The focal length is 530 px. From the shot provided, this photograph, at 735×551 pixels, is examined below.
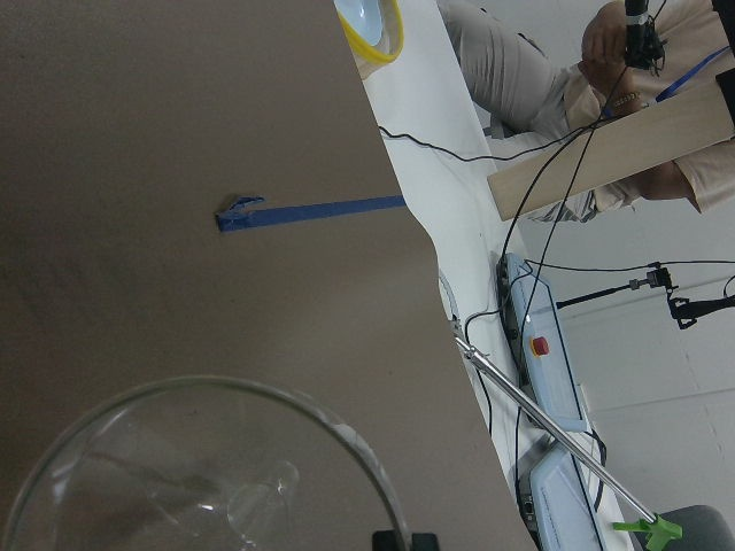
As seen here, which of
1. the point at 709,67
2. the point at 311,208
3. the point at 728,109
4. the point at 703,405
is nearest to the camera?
the point at 311,208

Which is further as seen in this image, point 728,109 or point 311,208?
point 728,109

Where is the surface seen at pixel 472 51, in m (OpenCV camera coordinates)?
(0.254, -0.553, 1.297)

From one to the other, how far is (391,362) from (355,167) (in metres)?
0.149

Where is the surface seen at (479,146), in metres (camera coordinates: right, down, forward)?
(0.217, -0.258, 1.039)

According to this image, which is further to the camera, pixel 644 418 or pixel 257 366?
pixel 644 418

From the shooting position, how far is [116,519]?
18.8 cm

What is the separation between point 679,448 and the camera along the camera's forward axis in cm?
197.1

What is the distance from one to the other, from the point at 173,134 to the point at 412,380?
22.3 centimetres

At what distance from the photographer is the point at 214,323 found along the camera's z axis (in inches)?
9.81

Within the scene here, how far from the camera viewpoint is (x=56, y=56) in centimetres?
22.3

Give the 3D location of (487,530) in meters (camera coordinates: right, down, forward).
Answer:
(0.089, 0.189, 0.400)

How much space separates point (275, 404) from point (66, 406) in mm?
100

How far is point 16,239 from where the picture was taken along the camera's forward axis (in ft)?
0.618

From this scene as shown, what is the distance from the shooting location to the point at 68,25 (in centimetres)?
23.2

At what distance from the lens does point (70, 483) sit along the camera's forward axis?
0.179m

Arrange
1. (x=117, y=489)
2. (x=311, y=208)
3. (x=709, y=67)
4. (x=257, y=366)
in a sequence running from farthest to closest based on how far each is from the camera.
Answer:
(x=709, y=67)
(x=311, y=208)
(x=257, y=366)
(x=117, y=489)

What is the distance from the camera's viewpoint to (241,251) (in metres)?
0.278

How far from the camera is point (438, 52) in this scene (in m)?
1.007

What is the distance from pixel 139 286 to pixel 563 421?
78.1cm

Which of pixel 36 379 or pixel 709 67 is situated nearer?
pixel 36 379

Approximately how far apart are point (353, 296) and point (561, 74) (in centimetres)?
123.8

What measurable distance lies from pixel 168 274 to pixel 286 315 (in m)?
0.074
